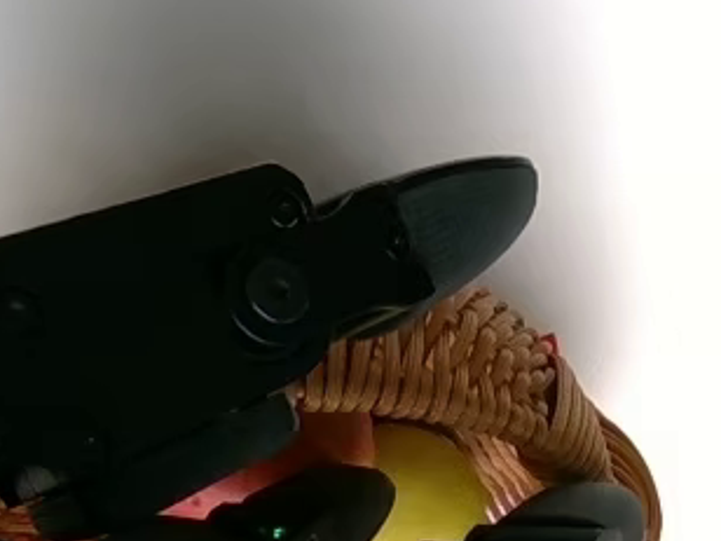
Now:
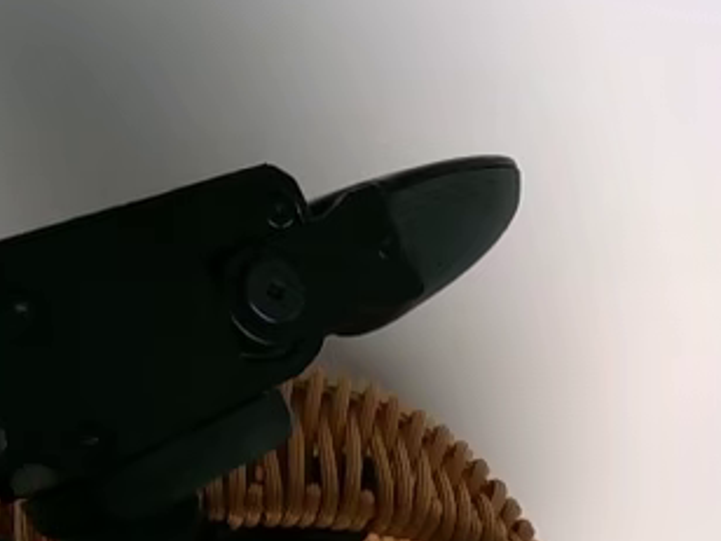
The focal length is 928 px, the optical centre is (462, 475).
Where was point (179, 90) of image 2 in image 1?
[60, 70]
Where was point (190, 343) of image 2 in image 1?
on the gripper
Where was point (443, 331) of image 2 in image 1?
hidden
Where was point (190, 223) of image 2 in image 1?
on the gripper
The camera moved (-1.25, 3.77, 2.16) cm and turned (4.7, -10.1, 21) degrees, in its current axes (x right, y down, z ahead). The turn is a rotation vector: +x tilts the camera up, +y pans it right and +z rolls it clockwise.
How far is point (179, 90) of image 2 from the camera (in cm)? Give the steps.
In image 1: (60, 70)
Lens distortion: small
Without the rotation = (60, 70) rotated by (-4.7, 10.1, -21) degrees = (154, 305)
Shift in y = 305 - 90 = 215 px
Pixels from centre = 305 - 475 = -170 px
Depth = (focal length × move down - pixels from centre × move ahead) / shift = (928 × 3.77 - (-170) × 2.16) / 215 = (3498.56 - (-367.2)) / 215 = 3865.76 / 215 = 18.0 cm
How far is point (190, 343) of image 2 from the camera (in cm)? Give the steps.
In image 1: it moves with the camera, so can't triangulate
Depth ≈ 8.6 cm
